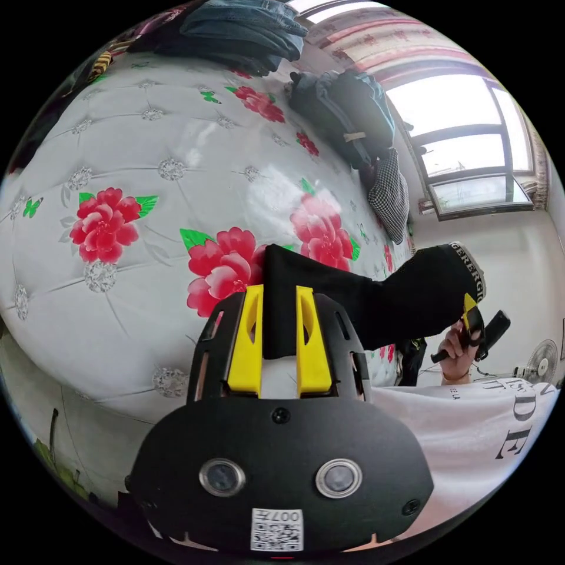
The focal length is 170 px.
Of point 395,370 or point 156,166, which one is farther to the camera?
point 395,370

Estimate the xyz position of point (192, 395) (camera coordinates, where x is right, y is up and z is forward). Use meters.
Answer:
(-0.039, -0.046, 0.055)

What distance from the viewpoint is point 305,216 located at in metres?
0.265

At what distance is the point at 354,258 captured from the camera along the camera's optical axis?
1.221 feet

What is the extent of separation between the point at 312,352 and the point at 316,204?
29.3 cm

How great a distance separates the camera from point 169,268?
131mm

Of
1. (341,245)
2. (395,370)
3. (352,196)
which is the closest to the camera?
(341,245)

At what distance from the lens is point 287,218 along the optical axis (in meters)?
0.237

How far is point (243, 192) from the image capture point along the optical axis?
191mm

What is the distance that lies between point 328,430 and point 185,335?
14.1 centimetres

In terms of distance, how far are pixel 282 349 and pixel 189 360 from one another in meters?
0.107

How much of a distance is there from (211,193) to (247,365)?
0.183 m

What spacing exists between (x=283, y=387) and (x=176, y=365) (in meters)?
0.138

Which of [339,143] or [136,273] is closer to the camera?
[136,273]

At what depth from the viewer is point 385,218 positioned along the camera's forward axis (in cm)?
57.8

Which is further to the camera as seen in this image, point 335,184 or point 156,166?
point 335,184

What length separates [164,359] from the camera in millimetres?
115

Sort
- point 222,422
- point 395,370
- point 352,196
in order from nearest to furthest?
point 222,422
point 352,196
point 395,370

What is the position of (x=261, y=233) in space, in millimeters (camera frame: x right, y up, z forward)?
(-29, 69, 204)

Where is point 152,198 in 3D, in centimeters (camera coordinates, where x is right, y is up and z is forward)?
(-13.1, 8.8, 11.8)

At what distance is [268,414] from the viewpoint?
0.151 ft

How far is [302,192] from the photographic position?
0.269 meters

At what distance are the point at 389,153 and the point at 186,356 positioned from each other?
785 mm
